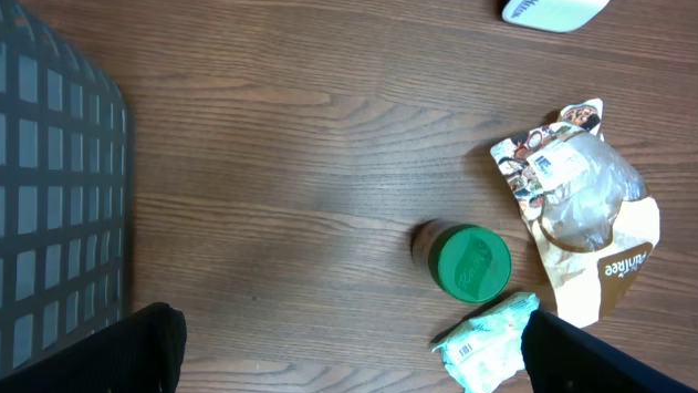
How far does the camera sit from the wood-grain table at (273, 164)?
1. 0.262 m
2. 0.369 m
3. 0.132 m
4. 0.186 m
2. 0.369 m
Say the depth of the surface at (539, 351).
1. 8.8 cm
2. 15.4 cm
1. 8.8 cm
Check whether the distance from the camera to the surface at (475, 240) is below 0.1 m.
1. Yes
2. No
2. No
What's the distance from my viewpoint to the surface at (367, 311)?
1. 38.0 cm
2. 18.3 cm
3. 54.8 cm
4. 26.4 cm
1. 38.0 cm
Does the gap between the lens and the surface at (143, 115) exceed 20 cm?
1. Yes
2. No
1. Yes
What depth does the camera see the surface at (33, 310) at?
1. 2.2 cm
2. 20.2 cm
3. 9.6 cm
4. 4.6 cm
2. 20.2 cm
